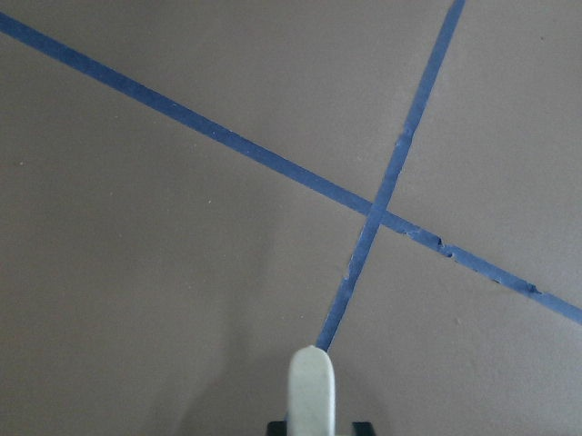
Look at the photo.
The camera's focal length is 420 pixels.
Operator: What's the camera depth reading for the surface at <62, 394>? Tell me briefly.
Robot: 22.1 cm, roughly.
Operator: Which of the surface at <457, 419> and the surface at <4, 384> is at the greater distance from the camera? Tell me briefly.
Robot: The surface at <457, 419>, it's more distant.
Operator: Estimate the distance from the camera to the surface at <192, 338>. Tell me briefly.
Robot: The camera is 23.9 cm from the surface at <192, 338>.
Operator: Depth of the surface at <508, 324> from the viewer? Tell me briefly.
Robot: 28.9 cm or so.
Operator: Give me the range from the camera to the surface at <204, 69>. Tell me briefly.
Robot: It's roughly 25.8 cm from the lens.
Operator: Give me the range from the camera to the surface at <178, 253>. Tell me briefly.
Robot: Looks like 24.3 cm.
Operator: I need the actual distance from the surface at <62, 394> to the surface at <457, 419>, not the on-screen one. Tell me briefly.
Robot: Looks like 23.6 cm.
